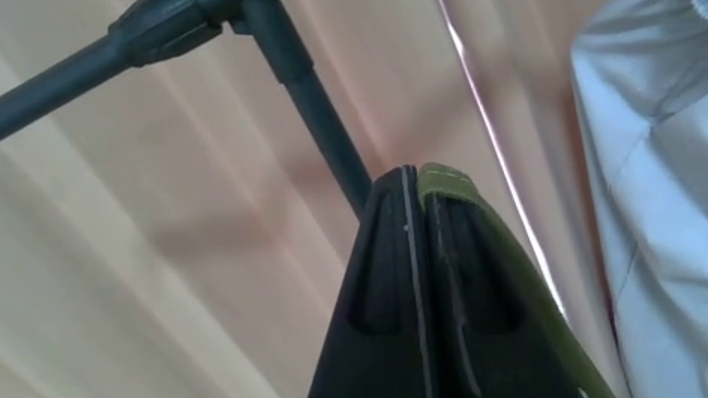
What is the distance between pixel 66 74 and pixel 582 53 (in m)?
0.425

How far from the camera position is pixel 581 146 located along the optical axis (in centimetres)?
52.1

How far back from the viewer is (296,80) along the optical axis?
0.256m

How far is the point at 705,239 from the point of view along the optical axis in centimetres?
41.2

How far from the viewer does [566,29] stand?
0.447 meters

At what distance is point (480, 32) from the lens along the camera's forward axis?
1.386ft

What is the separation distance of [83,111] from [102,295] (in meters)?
0.189

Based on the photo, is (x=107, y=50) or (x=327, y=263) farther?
(x=327, y=263)

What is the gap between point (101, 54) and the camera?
24.6cm

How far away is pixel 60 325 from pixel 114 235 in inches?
5.46

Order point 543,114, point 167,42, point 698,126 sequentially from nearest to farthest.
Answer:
point 167,42
point 698,126
point 543,114

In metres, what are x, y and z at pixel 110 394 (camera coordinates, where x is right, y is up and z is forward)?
(-0.285, -0.230, 0.580)

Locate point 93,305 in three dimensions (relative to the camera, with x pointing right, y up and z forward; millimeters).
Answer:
(-266, -110, 510)

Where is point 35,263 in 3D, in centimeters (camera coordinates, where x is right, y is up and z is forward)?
(-30.9, -6.3, 48.5)

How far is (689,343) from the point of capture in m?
0.532

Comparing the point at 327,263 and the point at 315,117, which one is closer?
the point at 315,117

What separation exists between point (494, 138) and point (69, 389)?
0.555 m

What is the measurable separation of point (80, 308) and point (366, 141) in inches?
13.49

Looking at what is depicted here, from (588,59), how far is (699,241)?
0.195 m

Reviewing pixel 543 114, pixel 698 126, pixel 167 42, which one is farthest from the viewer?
pixel 543 114

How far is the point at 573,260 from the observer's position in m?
0.570

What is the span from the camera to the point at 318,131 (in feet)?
0.882

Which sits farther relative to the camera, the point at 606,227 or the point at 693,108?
the point at 606,227
